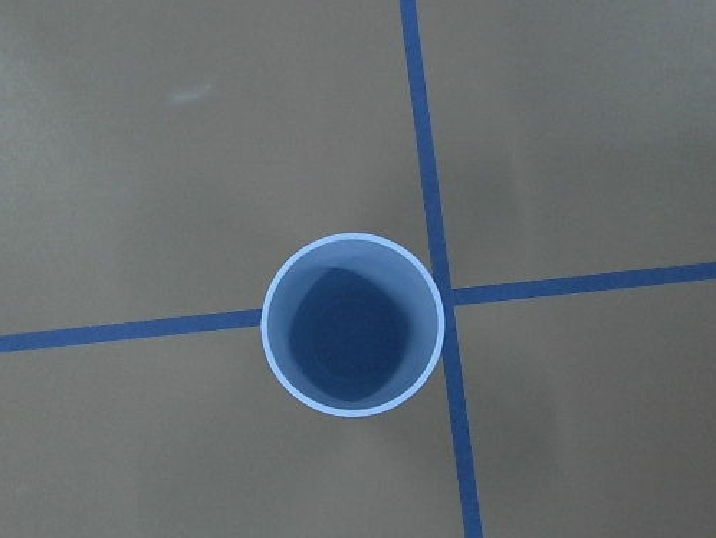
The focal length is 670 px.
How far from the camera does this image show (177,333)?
0.397 metres

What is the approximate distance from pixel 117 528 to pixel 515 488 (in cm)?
23.0

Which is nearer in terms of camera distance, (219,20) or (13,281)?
(13,281)

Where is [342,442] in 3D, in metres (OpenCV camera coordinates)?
(-0.009, 0.101, 0.388)

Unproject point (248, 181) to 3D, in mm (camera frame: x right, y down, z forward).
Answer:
(-68, -54, 412)

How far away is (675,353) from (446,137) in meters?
0.187

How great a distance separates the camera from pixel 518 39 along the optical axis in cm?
42.7

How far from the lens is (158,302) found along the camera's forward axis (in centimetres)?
40.0

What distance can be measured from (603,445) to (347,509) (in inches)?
6.00

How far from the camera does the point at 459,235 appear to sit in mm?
407

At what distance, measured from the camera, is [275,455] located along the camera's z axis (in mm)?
387

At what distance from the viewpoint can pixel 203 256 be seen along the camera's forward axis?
0.405m

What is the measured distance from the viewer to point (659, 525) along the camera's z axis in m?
0.382

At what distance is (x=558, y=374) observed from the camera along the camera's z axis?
395mm

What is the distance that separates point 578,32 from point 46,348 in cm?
38.2

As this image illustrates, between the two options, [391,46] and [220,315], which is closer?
[220,315]

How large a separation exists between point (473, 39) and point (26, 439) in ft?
1.199

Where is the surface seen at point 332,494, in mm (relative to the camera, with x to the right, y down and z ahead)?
(-15, 130, 383)

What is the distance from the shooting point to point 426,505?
383mm

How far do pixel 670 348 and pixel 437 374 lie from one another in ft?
0.453

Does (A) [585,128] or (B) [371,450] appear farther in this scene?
(A) [585,128]
